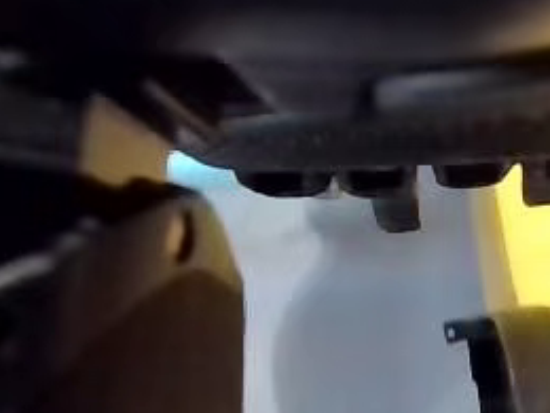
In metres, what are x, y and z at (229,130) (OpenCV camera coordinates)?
(-0.005, -0.008, 0.075)

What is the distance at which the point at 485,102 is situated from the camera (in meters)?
0.06

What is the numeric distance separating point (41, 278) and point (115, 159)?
0.76 inches

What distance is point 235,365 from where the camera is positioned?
0.07 m

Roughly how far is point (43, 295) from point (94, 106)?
21mm

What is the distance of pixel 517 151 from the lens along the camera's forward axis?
2.95 inches

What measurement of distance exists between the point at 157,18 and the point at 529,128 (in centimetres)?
3.9

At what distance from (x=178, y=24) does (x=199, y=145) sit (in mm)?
24

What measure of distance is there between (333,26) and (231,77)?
1.2cm

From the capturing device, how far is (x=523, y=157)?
0.08 meters

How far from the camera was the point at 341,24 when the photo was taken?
2.11 inches

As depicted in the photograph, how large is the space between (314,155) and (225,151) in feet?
0.04

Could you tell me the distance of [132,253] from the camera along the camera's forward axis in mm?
54

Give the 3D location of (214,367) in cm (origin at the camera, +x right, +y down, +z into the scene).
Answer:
(-0.6, 1.7, 6.5)

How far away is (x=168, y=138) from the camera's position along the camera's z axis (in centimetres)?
7.3

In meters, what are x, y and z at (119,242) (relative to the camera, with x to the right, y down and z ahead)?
(-0.012, 0.003, 0.052)

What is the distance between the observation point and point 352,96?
0.210 ft

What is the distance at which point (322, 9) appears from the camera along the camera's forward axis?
0.05 m
